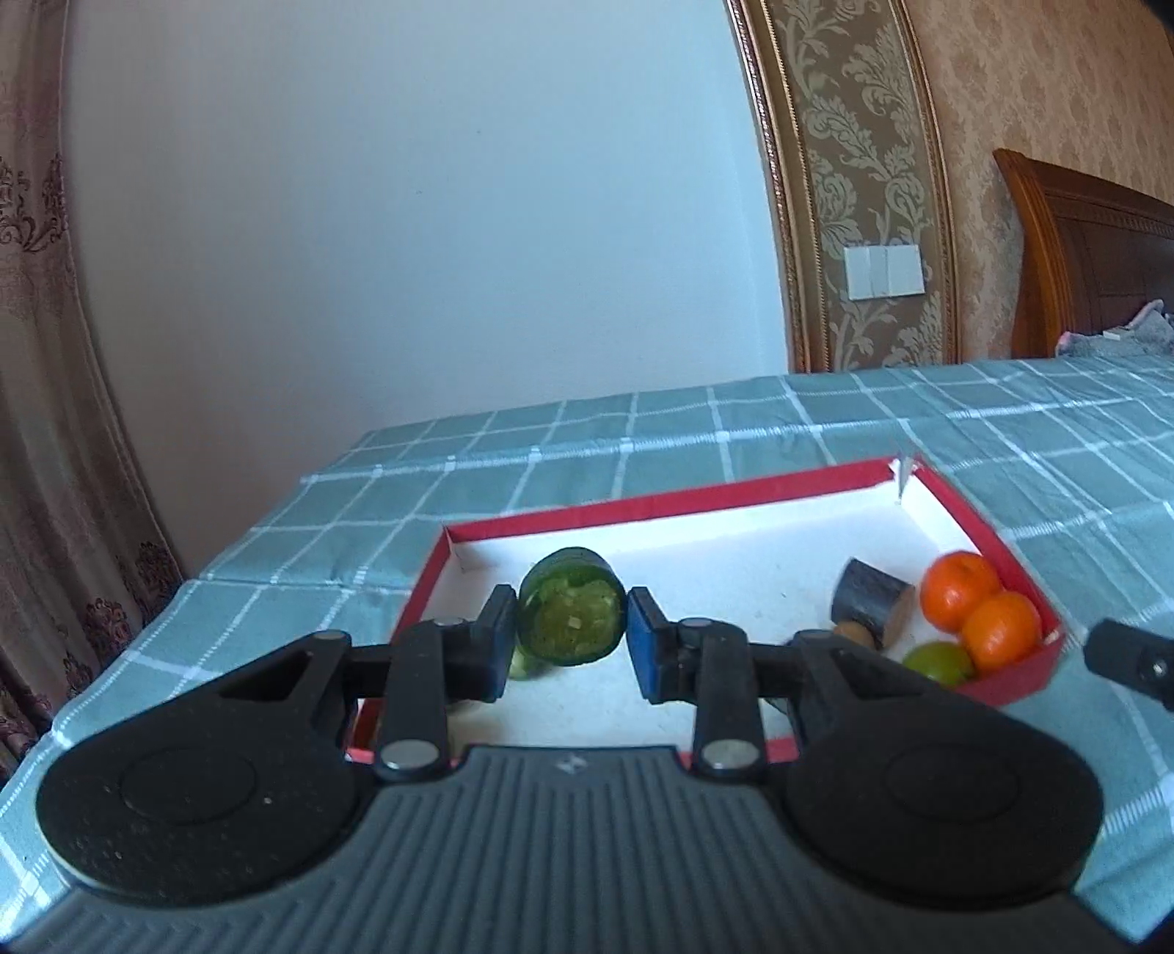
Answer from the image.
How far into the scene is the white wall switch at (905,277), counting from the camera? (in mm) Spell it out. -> Seven hundred eighty-four millimetres.
